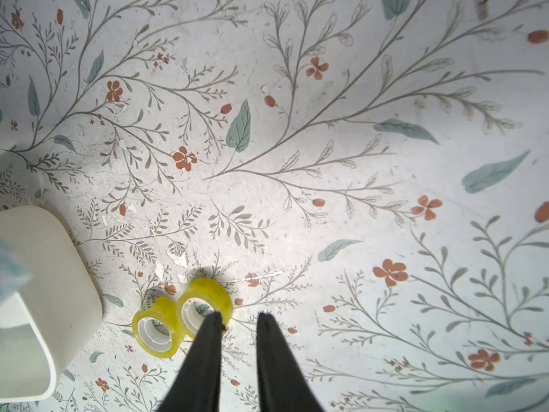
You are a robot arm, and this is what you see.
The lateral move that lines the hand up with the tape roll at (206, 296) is 0.030 metres to the left.
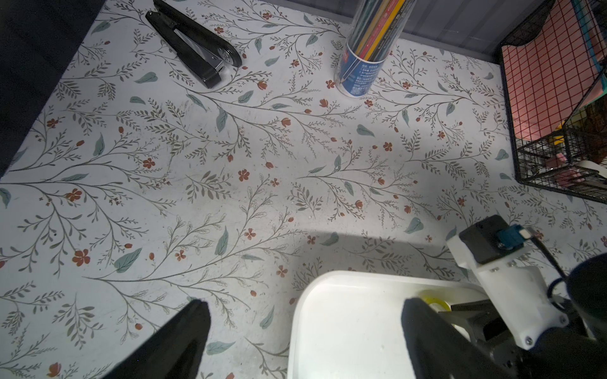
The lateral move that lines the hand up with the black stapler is 0.157 metres to the left.
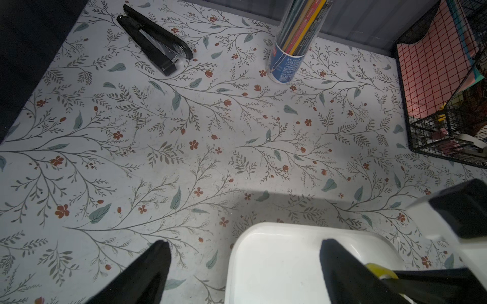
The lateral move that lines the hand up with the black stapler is 0.159 metres to the left.
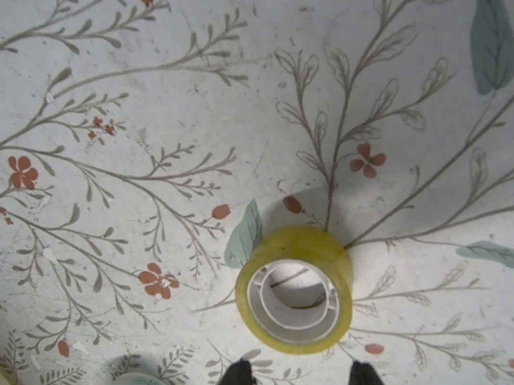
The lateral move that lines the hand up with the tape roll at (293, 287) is 0.006 metres to the left.
